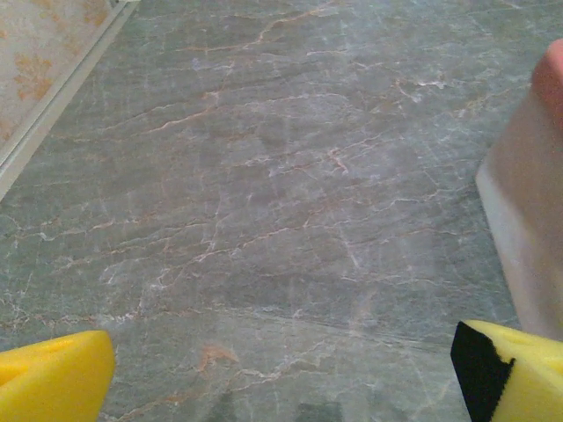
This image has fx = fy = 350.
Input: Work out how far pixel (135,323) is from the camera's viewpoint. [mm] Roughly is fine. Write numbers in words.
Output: One hundred eighty-one millimetres.
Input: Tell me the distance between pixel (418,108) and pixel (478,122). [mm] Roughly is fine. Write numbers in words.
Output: Forty-one millimetres.
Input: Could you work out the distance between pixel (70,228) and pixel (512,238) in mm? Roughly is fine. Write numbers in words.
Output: Two hundred fifty-four millimetres.
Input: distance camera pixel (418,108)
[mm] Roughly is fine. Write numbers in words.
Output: Two hundred fifty millimetres.
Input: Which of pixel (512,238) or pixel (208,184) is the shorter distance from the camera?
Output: Pixel (512,238).
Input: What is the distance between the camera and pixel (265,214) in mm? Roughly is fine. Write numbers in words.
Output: Two hundred eleven millimetres.
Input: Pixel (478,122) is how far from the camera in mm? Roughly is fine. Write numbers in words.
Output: Two hundred thirty-eight millimetres.
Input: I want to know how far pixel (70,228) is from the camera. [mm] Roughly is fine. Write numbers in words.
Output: Two hundred eighteen millimetres.
